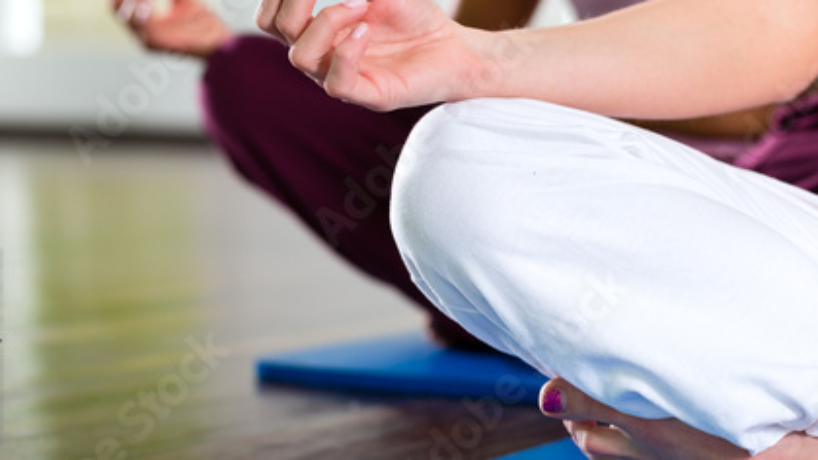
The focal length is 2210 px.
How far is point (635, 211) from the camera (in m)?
1.693
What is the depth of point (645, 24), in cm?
183.7
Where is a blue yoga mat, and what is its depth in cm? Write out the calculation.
Pixel: (406, 369)
Edges: (258, 361), (544, 379)
Span in the image = √((544 − 258)² + (379 − 361)²) = 287 px
Physical span ≈ 32.0 cm
Depth = focal length × physical span ÷ span in the image = 2210 × 32.0 ÷ 287 = 246.4 cm
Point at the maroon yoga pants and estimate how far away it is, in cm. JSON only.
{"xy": [367, 153], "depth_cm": 247.4}
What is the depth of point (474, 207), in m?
1.693
